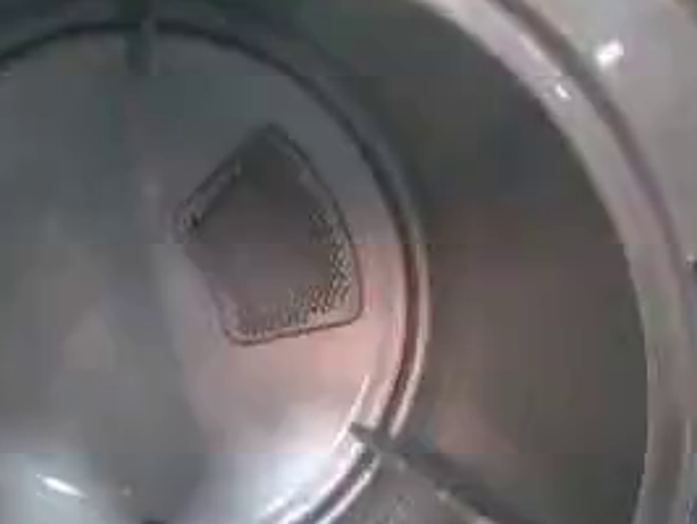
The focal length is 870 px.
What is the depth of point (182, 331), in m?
0.138
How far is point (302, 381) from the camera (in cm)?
13.9
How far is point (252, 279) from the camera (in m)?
0.138
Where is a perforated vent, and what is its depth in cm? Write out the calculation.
Pixel: (263, 231)
Endpoints: (227, 160), (311, 332)
Span in the image = sqrt((311 - 227)^2 + (332 - 160)^2) = 191 px
True span: about 3.0 cm
Depth = focal length * true span / span in the image = 870 * 3.0 / 191 = 13.7 cm
